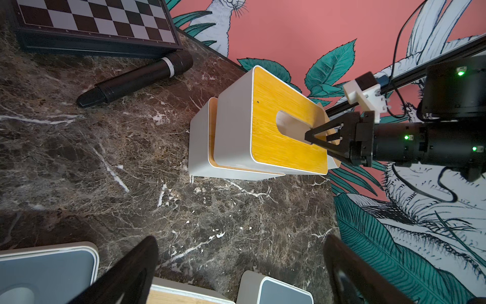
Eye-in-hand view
To be in line with the chessboard case near column 95, row 27, the fingertips should slide 24 cm to the left.
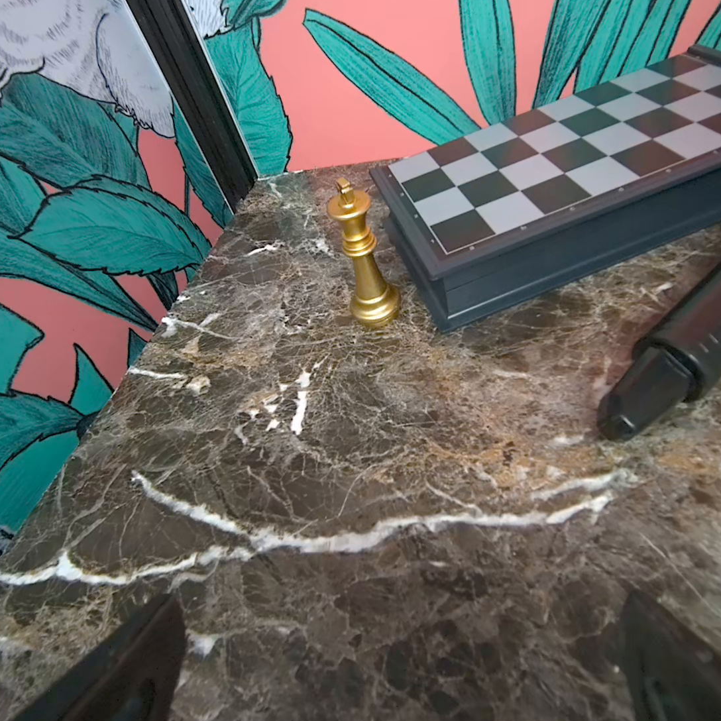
To be in line with the checkered chessboard case near column 576, row 185, the fingertips should slide 10 cm to the right.
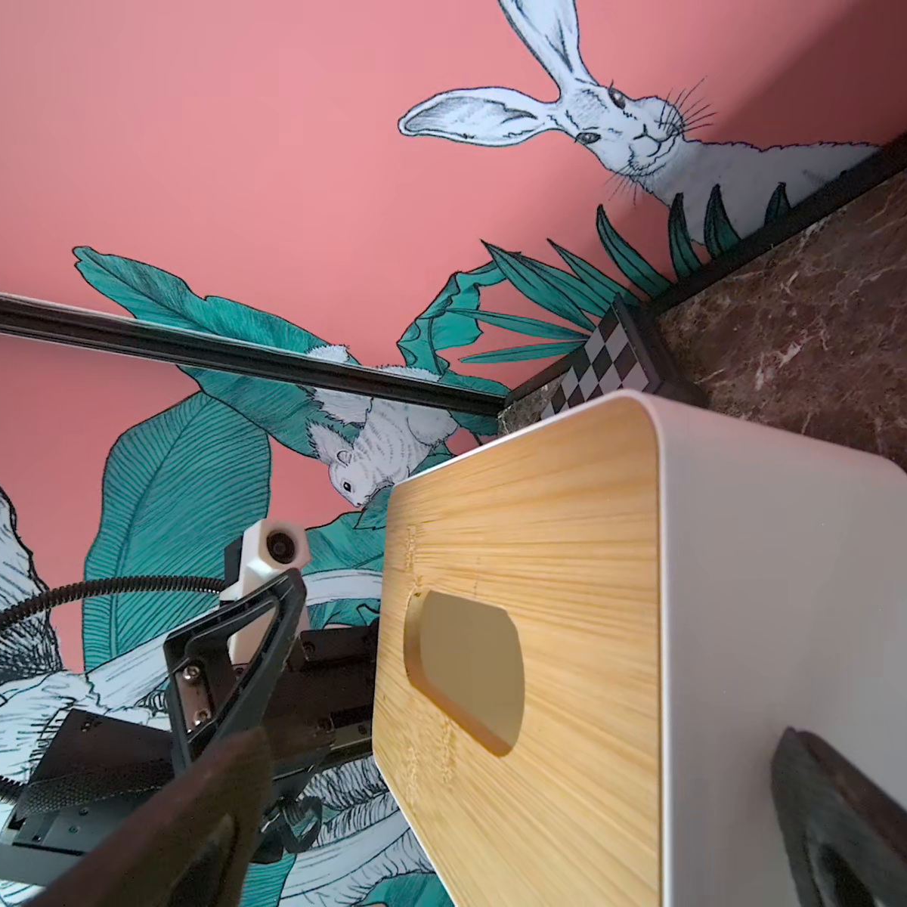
To be in line with the checkered chessboard case near column 623, row 357, the fingertips should slide 10 cm to the right.
